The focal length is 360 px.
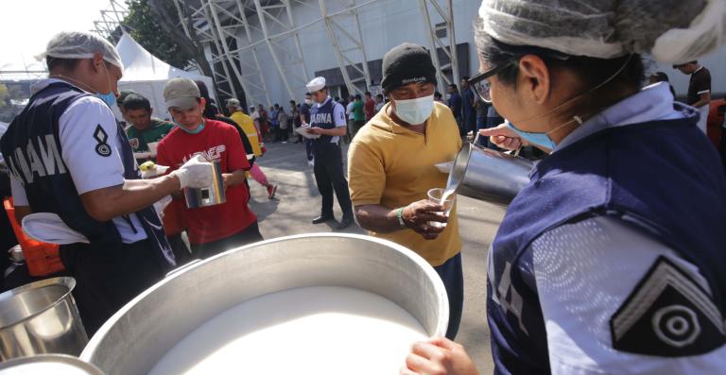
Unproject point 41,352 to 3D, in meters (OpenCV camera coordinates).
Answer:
(-0.89, 0.46, 1.01)

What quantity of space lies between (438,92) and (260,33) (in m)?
12.1

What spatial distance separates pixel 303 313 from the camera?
3.57 ft

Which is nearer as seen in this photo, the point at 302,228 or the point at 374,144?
the point at 374,144

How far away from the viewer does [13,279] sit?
102 inches

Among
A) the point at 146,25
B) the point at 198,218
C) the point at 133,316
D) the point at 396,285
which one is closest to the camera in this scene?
the point at 133,316

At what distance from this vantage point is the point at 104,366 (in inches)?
28.3

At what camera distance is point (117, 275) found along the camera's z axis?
156cm

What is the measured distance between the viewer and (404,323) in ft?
3.29

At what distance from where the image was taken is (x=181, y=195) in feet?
7.51

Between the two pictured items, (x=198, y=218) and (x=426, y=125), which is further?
(x=198, y=218)

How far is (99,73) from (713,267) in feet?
6.99

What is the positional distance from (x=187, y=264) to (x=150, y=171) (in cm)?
105

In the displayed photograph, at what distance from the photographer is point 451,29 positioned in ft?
30.1

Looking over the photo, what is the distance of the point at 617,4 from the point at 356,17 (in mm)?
12874

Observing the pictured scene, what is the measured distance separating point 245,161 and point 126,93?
2458 millimetres

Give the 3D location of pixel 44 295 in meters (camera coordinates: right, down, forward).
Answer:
(-1.09, 0.37, 1.25)

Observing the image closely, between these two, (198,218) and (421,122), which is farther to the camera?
(198,218)

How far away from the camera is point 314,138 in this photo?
16.0 ft

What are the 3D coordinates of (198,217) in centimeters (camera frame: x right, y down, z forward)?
(-103, 19, 229)

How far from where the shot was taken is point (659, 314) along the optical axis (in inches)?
17.9

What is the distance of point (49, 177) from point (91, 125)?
0.26 metres

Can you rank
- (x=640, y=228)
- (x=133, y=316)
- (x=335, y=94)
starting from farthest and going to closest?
(x=335, y=94) > (x=133, y=316) > (x=640, y=228)
